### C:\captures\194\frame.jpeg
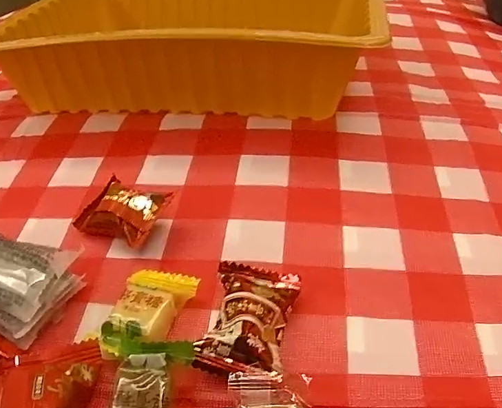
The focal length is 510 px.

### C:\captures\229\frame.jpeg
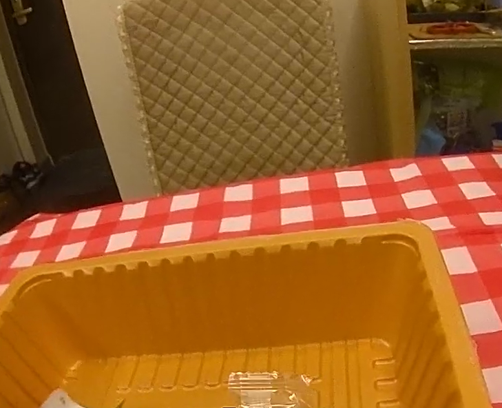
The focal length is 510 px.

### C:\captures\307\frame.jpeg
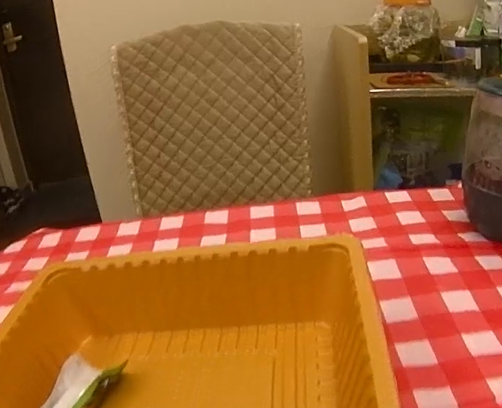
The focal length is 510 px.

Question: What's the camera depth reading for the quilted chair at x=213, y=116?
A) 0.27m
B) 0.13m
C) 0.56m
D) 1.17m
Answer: D) 1.17m

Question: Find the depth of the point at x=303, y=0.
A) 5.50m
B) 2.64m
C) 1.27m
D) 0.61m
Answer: C) 1.27m

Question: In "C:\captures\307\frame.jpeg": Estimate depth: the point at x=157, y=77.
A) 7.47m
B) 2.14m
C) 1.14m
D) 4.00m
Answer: C) 1.14m

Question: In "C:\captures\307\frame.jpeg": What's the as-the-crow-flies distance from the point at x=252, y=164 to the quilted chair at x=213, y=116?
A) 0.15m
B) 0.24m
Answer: A) 0.15m

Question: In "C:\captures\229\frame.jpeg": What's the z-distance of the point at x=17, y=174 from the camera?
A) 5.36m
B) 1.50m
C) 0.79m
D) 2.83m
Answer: D) 2.83m

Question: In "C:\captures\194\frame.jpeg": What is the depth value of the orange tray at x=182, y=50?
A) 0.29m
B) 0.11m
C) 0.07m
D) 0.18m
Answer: A) 0.29m

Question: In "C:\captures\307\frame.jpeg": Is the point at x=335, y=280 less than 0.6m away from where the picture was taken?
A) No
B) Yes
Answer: B) Yes

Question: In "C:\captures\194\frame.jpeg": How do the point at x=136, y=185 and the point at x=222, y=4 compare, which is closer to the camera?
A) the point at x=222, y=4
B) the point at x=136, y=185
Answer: B) the point at x=136, y=185

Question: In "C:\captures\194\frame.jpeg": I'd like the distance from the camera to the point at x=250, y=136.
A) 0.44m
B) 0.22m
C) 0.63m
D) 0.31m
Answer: D) 0.31m

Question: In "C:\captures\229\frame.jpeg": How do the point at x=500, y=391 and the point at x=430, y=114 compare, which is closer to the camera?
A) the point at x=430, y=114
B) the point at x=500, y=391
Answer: B) the point at x=500, y=391

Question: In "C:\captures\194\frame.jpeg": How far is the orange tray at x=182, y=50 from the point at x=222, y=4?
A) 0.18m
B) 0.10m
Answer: A) 0.18m

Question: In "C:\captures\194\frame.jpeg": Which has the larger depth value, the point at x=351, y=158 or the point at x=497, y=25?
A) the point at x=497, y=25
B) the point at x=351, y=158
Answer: A) the point at x=497, y=25

